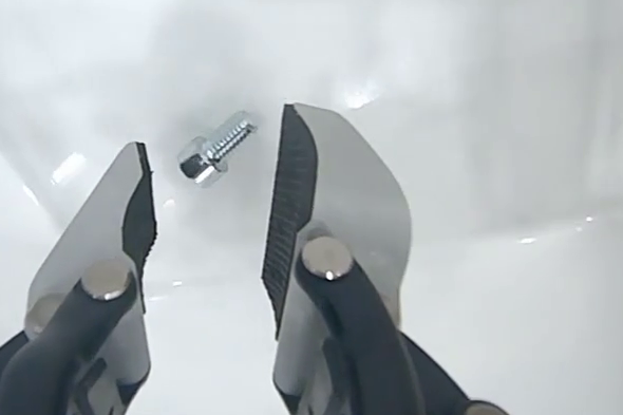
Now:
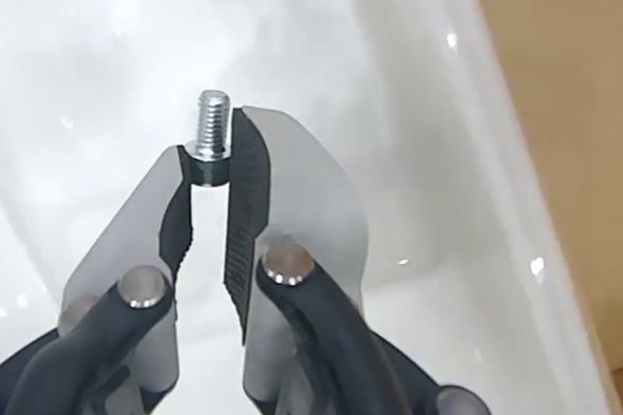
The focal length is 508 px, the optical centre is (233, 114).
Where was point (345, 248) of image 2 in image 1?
moved
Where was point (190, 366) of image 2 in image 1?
[243, 304]
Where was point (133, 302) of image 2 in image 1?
on the gripper
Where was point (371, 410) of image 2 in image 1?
on the gripper
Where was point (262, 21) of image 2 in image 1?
out of view
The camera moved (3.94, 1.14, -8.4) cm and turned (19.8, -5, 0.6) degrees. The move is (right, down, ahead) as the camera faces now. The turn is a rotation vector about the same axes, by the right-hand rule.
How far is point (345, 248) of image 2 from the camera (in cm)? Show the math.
In image 1: it moved, so can't triangulate
Depth by eye ~ 9.1 cm
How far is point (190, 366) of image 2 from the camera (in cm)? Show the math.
In image 1: (243, 304)
Lens distortion: small
Without the rotation = (243, 304) rotated by (-19.8, 5, -0.6) degrees = (299, 547)
Disparity in y = 547 - 366 = 181 px
Pixels from centre = 547 - 114 = 433 px
Depth = (focal length * move down - pixels from centre * move ahead) / disparity = (508 * 1.14 - 433 * (-8.4)) / 181 = (579.12 - (-3637.2)) / 181 = 4216.32 / 181 = 23.3 cm
